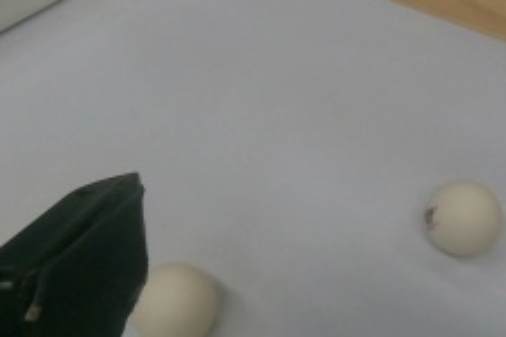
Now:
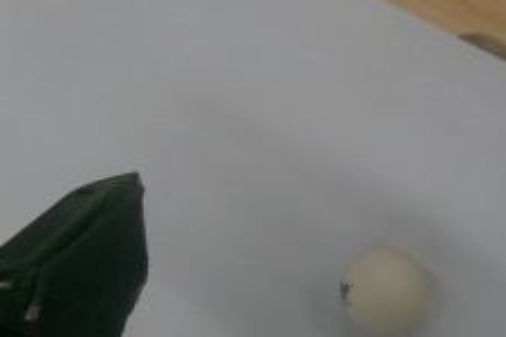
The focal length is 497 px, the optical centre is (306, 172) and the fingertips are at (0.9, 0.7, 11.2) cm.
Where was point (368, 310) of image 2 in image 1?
[451, 229]
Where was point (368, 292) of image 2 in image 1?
[450, 219]
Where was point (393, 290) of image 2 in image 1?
[471, 221]
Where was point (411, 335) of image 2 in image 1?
[484, 261]
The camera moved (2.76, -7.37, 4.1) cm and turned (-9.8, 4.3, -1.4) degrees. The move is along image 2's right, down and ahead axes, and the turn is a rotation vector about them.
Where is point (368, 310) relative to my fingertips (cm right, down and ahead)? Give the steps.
In image 1: (451, 229)
Lens distortion: small
Without the rotation = (451, 229) rotated by (9.8, -4.3, 1.4) degrees = (410, 146)
Parallax in y = 146 - 310 = -164 px
Pixels from centre = 146 - 172 = -26 px
Depth = (focal length × move down - pixels from centre × move ahead) / parallax = (497 × (-7.37) - (-26) × 4.1) / (-164) = (-3662.89 - (-106.6)) / (-164) = -3556.29 / (-164) = 21.7 cm
Right of the camera = (x - centre x) × depth / focal length = (368 - 306) × 21.7 / 497 = 2.7 cm
Down from the camera = (y - centre y) × depth / focal length = (310 - 172) × 21.7 / 497 = 6.0 cm
Offset = (right, down, depth) - fingertips = (2.7, 6.0, 21.7) - (0.9, 0.7, 11.2) = (1.8, 5.3, 10.5) cm
Is that point where the fingertips would close? no
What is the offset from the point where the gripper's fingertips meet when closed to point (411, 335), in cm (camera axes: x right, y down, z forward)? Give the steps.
In image 1: (484, 261)
Lens distortion: small
Without the rotation = (484, 261) rotated by (9.8, -4.3, 1.4) degrees = (439, 178)
Parallax in y = 178 - 335 = -157 px
Pixels from centre = 178 - 172 = 6 px
Depth = (focal length × move down - pixels from centre × move ahead) / parallax = (497 × (-7.37) - 6 × 4.1) / (-157) = (-3662.89 - 24.6) / (-157) = -3687.49 / (-157) = 23.5 cm
Right of the camera = (x - centre x) × depth / focal length = (411 - 306) × 23.5 / 497 = 5.0 cm
Down from the camera = (y - centre y) × depth / focal length = (335 - 172) × 23.5 / 497 = 7.7 cm
Offset = (right, down, depth) - fingertips = (5.0, 7.7, 23.5) - (0.9, 0.7, 11.2) = (4.1, 7.0, 12.3) cm
Is that point where the fingertips would close? no
